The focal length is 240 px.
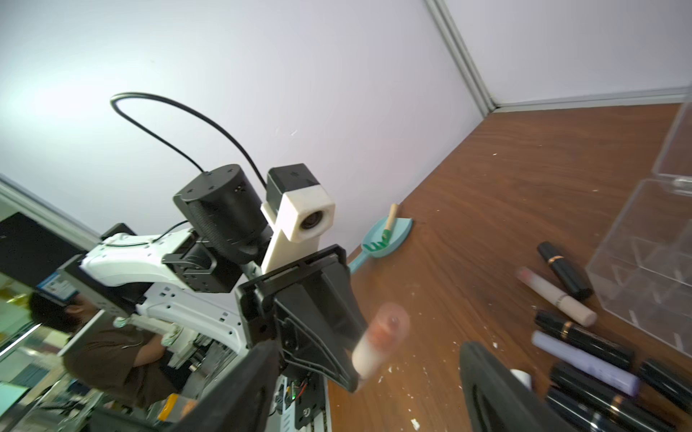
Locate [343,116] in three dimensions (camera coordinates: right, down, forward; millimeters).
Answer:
(-36, -253, 658)

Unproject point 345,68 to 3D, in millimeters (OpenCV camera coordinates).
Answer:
(-30, -355, 624)

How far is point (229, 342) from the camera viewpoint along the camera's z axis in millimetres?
440

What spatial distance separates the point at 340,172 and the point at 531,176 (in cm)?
44.8

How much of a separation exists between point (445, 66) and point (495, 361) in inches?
30.33

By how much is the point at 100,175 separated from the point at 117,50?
0.261 m

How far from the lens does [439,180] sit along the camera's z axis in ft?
2.268

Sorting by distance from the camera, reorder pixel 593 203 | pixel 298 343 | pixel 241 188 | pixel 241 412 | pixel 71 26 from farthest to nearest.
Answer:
1. pixel 71 26
2. pixel 593 203
3. pixel 241 188
4. pixel 298 343
5. pixel 241 412

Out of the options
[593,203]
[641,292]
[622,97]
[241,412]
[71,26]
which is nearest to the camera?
[241,412]

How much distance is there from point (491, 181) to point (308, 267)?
1.572 ft

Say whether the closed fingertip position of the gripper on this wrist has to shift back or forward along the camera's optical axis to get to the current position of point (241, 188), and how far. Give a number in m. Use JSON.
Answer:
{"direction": "forward", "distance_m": 0.134}

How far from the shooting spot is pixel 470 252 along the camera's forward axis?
449 millimetres

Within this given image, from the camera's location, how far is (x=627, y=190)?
33.0 centimetres

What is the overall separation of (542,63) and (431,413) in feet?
2.136

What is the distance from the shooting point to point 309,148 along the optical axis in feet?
2.168

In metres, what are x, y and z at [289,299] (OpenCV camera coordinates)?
(-0.051, 0.059, 0.184)

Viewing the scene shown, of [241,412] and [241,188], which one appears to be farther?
[241,188]

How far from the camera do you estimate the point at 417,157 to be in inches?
29.01

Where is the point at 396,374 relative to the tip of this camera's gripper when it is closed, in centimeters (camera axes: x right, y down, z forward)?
(6.3, 18.7, 29.6)

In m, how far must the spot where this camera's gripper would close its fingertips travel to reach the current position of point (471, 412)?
0.043

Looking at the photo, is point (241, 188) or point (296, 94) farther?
point (296, 94)

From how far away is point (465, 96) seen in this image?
71.8 centimetres

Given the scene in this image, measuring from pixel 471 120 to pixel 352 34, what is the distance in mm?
414

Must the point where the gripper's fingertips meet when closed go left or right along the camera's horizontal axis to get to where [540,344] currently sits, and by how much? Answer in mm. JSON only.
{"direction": "right", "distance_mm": 209}

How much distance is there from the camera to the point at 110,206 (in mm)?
585

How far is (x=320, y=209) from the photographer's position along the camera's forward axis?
0.169m

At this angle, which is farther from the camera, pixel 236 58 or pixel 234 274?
pixel 236 58
